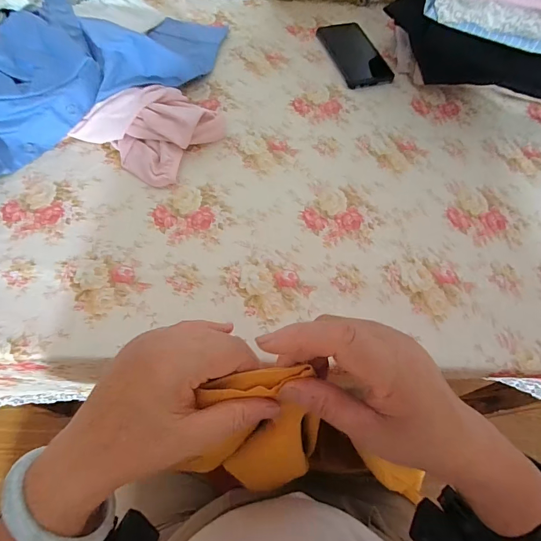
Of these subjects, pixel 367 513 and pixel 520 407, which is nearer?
pixel 367 513

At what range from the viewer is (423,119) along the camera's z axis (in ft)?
1.786

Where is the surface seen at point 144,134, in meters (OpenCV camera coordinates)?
(-0.170, -0.183, 0.486)

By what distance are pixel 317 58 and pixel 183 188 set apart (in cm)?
34.4

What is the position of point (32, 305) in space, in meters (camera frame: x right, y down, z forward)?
(-0.265, 0.039, 0.400)

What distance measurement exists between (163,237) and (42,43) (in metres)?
0.361

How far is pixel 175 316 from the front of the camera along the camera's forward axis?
393 millimetres

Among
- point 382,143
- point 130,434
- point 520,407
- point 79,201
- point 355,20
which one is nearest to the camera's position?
point 130,434

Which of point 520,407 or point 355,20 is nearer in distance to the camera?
point 355,20

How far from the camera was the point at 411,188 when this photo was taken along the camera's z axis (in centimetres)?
48.0

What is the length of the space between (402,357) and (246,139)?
1.344ft

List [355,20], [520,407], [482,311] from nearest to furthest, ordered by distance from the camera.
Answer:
[482,311] < [355,20] < [520,407]

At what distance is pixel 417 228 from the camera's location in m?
0.448

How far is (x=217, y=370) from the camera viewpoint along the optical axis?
0.226 metres

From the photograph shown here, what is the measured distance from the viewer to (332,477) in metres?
0.462

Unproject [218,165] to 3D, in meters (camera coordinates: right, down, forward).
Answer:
(-0.071, -0.143, 0.488)

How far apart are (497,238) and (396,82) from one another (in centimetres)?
30.0

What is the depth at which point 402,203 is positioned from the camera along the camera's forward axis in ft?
1.528

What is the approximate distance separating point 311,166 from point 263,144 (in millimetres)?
78

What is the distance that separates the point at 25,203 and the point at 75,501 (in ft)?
1.264

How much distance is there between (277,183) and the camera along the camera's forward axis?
47.5 cm

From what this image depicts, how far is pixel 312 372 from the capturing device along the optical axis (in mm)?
225
